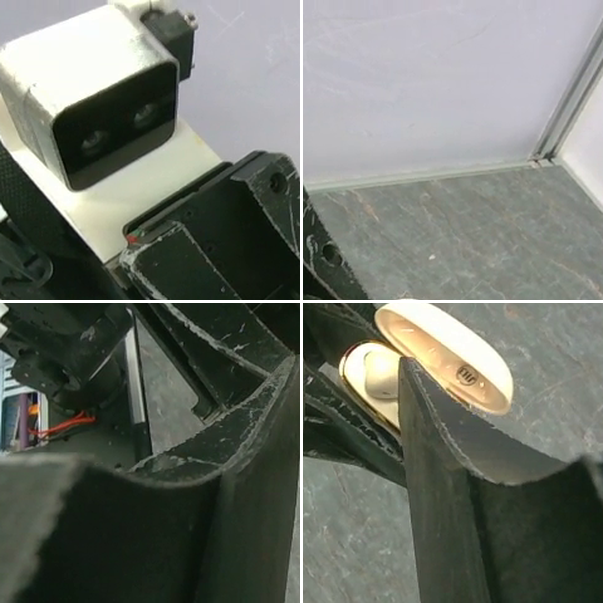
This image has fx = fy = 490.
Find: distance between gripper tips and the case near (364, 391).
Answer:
20 mm.
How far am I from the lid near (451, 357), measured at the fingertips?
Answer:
36 mm.
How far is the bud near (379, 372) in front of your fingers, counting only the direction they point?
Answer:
8 mm.
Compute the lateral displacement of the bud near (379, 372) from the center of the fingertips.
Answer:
Right: 9 mm.
